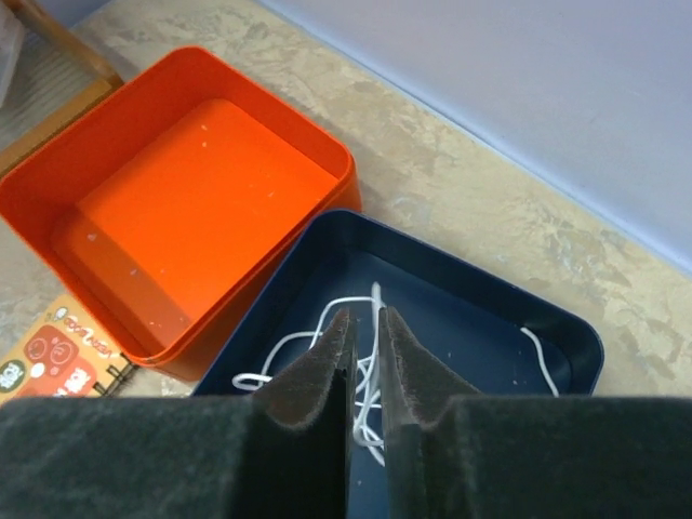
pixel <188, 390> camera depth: 31.2 cm
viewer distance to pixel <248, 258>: 34.5 cm
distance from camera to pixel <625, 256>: 31.6 cm
